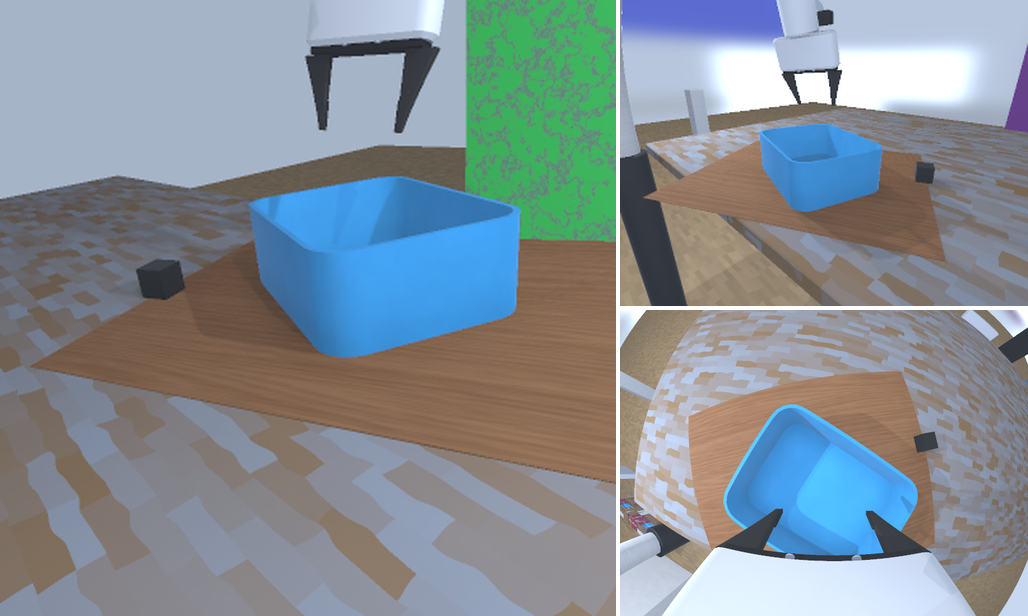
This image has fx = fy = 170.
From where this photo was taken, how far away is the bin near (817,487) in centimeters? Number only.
30.2
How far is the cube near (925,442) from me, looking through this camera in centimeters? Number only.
28.5
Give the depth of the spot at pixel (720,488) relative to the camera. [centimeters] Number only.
29.5
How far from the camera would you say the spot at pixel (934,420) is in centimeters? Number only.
32.5
